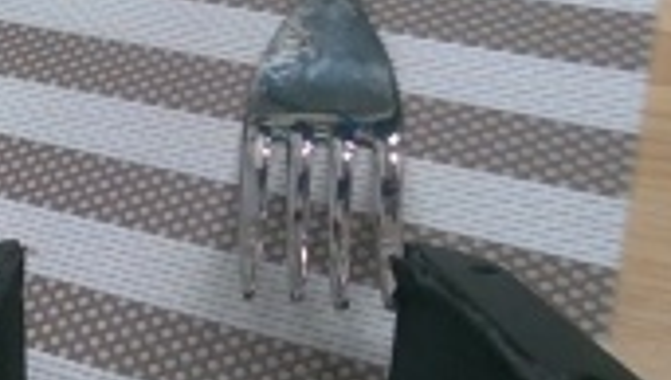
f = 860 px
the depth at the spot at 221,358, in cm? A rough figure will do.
12 cm
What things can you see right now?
I can see a metal fork, a striped woven mat, a bit of light wood-coloured surface at the right edge, and my dark gripper fingers.
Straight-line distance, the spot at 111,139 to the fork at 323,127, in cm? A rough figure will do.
4 cm
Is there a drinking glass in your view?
No, I don't see a drinking glass.
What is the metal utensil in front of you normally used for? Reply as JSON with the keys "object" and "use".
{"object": "fork", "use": "picking up and eating food"}
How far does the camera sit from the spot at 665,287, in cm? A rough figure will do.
13 cm
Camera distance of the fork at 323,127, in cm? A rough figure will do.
12 cm
